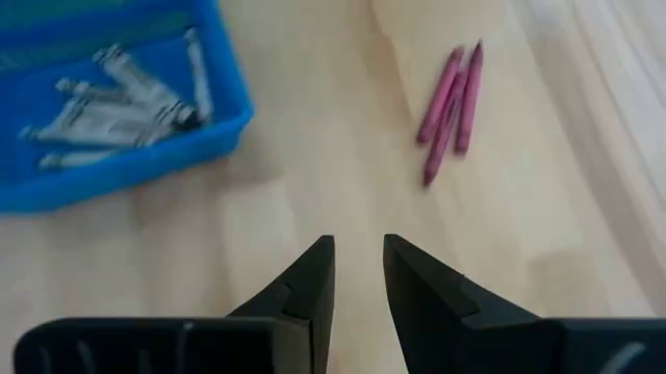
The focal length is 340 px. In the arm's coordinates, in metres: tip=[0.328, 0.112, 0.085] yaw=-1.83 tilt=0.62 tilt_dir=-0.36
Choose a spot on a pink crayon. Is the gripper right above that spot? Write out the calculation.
Pink crayon: at (435, 110)
Spot straight below the gripper: (336, 260)
Gap right in the image ≈ 0.066 m
Gap up in the image ≈ 0.100 m
Image right, in the arm's axes = (cos(yaw), sin(yaw)) = (cos(-1.83), sin(-1.83)) = (-0.256, -0.967)
Image up, in the arm's axes = (-sin(yaw), cos(yaw)) = (0.967, -0.256)
Move = gap right × image right + gap up × image up = 0.066 × (-0.256, -0.967) + 0.100 × (0.967, -0.256) = (0.080, -0.089) m
Target = tip + move = (0.328, 0.112) + (0.080, -0.089) = (0.408, 0.023) m
Length of the move = √(0.080² + (-0.089)²) = 0.120 m
Lined up (within 0.02 m)? 0.120 ≥ 0.02, so no
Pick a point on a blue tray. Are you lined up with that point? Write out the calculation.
Blue tray: at (52, 37)
Spot straight below the gripper: (336, 260)
Gap right in the image ≈ -0.168 m
Gap up in the image ≈ 0.122 m
Image right, in the arm's axes = (cos(yaw), sin(yaw)) = (cos(-1.83), sin(-1.83)) = (-0.256, -0.967)
Image up, in the arm's axes = (-sin(yaw), cos(yaw)) = (0.967, -0.256)
Move = gap right × image right + gap up × image up = -0.168 × (-0.256, -0.967) + 0.122 × (0.967, -0.256) = (0.161, 0.131) m
Target = tip + move = (0.328, 0.112) + (0.161, 0.131) = (0.489, 0.243) m
Length of the move = √(0.161² + 0.131²) = 0.208 m
Lined up (within 0.02 m)? 0.208 ≥ 0.02, so no
